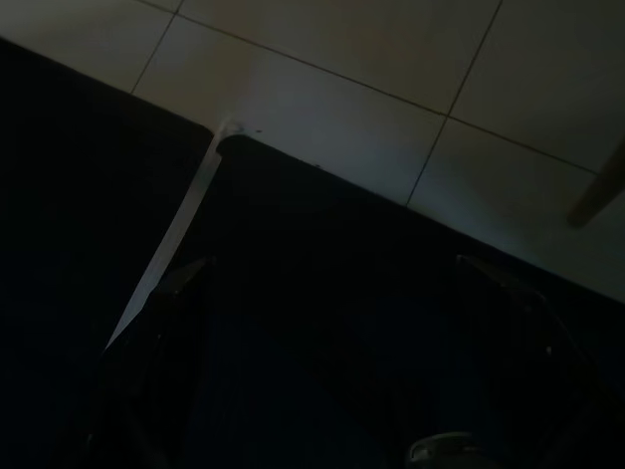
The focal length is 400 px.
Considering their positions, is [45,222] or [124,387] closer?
[124,387]

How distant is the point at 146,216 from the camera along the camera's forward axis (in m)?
0.36

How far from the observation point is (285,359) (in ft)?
1.08

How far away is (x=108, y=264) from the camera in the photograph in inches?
14.00

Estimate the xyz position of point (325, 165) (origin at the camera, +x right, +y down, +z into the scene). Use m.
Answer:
(0.012, -0.063, 0.363)

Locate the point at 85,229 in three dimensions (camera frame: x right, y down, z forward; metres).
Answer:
(-0.210, -0.005, 0.364)

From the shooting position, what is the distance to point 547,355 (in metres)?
0.07

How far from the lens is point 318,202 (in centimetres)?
35.4

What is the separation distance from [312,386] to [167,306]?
271mm

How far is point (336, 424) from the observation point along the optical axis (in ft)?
1.03

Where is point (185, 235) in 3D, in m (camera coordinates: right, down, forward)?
(-0.114, 0.001, 0.356)

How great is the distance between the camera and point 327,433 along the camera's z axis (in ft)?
1.03

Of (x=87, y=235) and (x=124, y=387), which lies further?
(x=87, y=235)

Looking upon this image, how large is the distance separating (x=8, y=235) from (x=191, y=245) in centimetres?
17.7

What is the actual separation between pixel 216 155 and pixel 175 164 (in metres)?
0.04

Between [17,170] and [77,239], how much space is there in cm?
9.7

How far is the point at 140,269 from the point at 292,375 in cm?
16.3

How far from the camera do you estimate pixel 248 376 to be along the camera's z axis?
0.33 m

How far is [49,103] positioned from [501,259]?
45.3 cm

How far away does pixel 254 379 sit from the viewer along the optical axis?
0.33 m
